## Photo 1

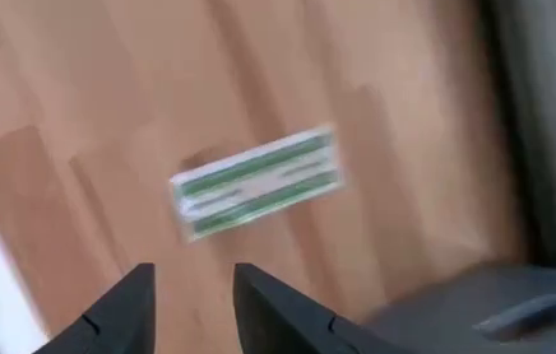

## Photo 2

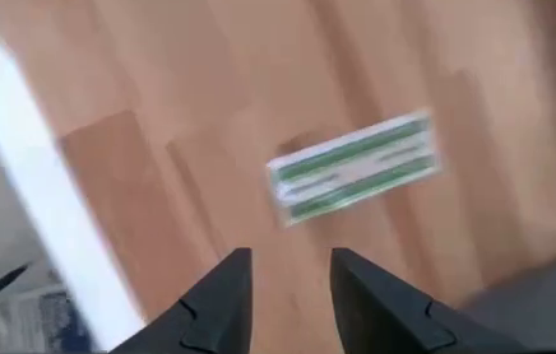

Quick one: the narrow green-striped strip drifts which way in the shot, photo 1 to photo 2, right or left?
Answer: Right
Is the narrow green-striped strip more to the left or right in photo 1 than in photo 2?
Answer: Left
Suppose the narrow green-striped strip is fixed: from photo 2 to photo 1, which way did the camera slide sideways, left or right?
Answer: Right
